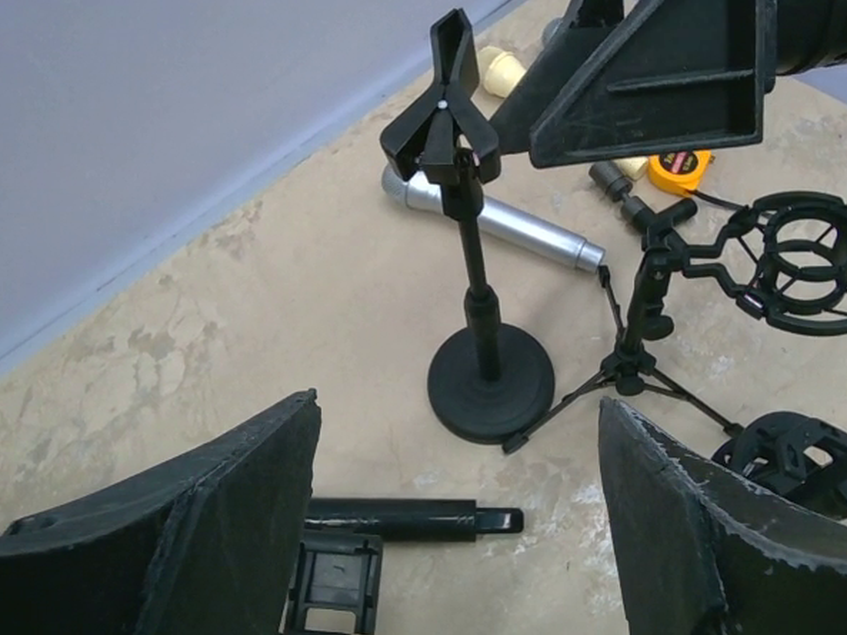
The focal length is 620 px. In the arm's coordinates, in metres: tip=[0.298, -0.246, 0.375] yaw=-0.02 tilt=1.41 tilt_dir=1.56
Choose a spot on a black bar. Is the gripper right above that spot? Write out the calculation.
Black bar: pixel (407, 515)
Going straight down, the gripper lands at: (511, 601)
Error right in the picture: about -0.074 m
Error up in the picture: about 0.056 m
Picture right, in the arm's axes = (cos(yaw), sin(yaw)) = (cos(-0.02), sin(-0.02)) = (1.000, -0.020)
Picture up, in the arm's axes = (-sin(yaw), cos(yaw)) = (0.020, 1.000)
Move = error right * picture right + error up * picture up = -0.074 * (1.000, -0.020) + 0.056 * (0.020, 1.000) = (-0.073, 0.057) m
New position = tip + move = (0.298, -0.246) + (-0.073, 0.057) = (0.225, -0.189) m
Distance to move = sqrt((-0.073)^2 + 0.057^2) = 0.093 m
Lined up (within 0.02 m)? 0.093 >= 0.02, so no
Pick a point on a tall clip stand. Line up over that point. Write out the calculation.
Tall clip stand: pixel (489, 375)
Going straight down, the gripper lands at: (511, 601)
Error right in the picture: about -0.013 m
Error up in the picture: about 0.167 m
Picture right, in the arm's axes = (cos(yaw), sin(yaw)) = (cos(-0.02), sin(-0.02)) = (1.000, -0.020)
Picture up, in the arm's axes = (-sin(yaw), cos(yaw)) = (0.020, 1.000)
Move = error right * picture right + error up * picture up = -0.013 * (1.000, -0.020) + 0.167 * (0.020, 1.000) = (-0.010, 0.167) m
New position = tip + move = (0.298, -0.246) + (-0.010, 0.167) = (0.288, -0.079) m
Distance to move = sqrt((-0.010)^2 + 0.167^2) = 0.167 m
Lined up already (within 0.02 m)? 0.167 >= 0.02, so no
